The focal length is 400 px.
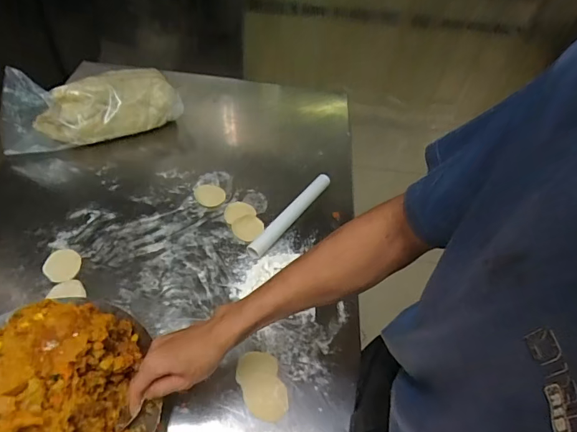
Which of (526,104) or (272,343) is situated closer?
(526,104)

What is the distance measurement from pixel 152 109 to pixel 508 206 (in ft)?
3.11

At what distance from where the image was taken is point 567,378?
208 mm

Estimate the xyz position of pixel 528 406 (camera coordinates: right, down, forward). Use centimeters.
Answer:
(14.0, 11.1, 23.2)

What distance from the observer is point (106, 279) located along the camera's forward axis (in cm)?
75.1

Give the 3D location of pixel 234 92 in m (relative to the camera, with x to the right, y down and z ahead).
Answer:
(-0.169, -0.388, 1.250)

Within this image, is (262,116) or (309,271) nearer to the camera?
(309,271)

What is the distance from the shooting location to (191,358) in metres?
0.50

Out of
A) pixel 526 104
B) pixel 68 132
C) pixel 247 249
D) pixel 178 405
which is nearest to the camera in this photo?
pixel 526 104

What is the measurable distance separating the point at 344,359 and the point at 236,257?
0.949 feet

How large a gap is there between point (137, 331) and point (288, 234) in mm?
358

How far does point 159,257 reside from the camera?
798 millimetres

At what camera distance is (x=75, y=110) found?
99.7cm

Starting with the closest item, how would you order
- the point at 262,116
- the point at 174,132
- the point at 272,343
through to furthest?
1. the point at 272,343
2. the point at 174,132
3. the point at 262,116

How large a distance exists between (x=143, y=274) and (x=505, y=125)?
66.4 centimetres

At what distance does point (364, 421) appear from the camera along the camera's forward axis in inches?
18.83

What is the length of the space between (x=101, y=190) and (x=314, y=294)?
2.165 ft

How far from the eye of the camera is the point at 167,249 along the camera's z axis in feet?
2.67

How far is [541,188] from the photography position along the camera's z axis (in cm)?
27.4

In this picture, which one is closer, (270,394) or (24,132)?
(270,394)

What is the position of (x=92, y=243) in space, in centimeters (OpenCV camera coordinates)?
(-39.7, 5.5, 80.8)

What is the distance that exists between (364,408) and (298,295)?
0.542ft

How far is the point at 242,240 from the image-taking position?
0.85m
